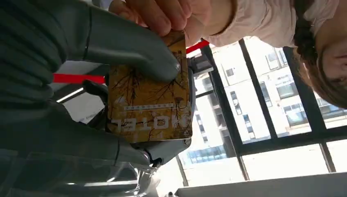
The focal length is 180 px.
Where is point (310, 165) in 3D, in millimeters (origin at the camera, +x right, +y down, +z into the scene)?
(2183, 1054, 2813)

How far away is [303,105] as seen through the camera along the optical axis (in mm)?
2761

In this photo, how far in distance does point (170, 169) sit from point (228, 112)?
63.94 inches

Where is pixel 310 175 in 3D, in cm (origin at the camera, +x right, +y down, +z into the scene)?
(192.0, 106.5, 246.0)

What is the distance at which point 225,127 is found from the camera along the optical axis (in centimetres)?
339.0

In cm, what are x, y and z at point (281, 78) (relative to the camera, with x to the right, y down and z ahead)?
(182.1, -35.8, 296.1)

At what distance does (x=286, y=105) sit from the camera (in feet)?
9.63

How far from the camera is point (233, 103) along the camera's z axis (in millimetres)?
3291

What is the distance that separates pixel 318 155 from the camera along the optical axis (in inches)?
108.96

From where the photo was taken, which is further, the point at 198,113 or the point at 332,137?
the point at 198,113

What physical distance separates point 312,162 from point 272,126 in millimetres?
786

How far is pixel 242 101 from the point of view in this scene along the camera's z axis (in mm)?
3230

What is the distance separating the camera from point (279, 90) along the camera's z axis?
117.33 inches

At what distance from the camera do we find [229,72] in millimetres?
3298

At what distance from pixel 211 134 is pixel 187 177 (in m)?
1.07

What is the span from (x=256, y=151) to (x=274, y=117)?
682 mm

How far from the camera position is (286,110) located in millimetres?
2928

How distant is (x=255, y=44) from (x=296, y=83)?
0.94m

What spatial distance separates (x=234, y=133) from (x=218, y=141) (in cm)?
37.9

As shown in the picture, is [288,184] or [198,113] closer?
[288,184]
